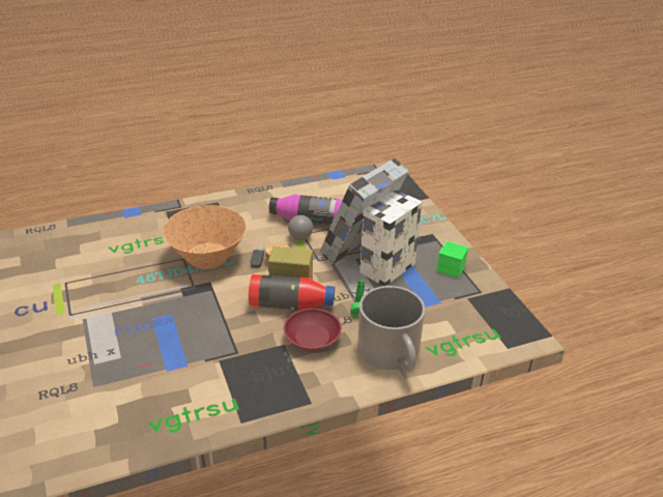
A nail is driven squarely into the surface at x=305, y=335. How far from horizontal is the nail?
approximately 90°
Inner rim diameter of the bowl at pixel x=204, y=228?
approximately 13 centimeters
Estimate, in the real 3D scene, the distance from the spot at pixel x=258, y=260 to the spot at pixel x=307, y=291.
approximately 15 centimeters
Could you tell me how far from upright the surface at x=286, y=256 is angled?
approximately 90°
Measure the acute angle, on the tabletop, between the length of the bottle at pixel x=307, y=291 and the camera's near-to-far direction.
approximately 86°
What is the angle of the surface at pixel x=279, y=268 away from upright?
approximately 0°
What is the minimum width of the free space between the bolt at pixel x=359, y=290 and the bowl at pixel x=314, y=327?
approximately 3 centimeters
